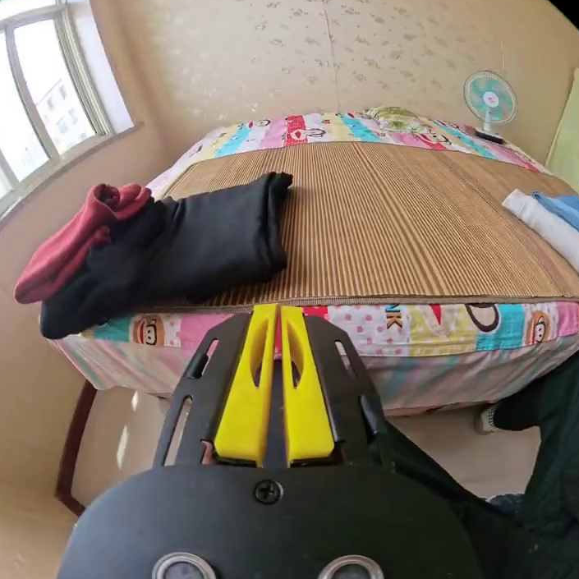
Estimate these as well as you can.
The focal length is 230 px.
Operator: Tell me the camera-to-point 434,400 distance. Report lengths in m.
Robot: ~0.44 m
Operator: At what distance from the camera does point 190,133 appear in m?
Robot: ~1.68 m
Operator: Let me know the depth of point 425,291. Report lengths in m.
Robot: ~0.36 m
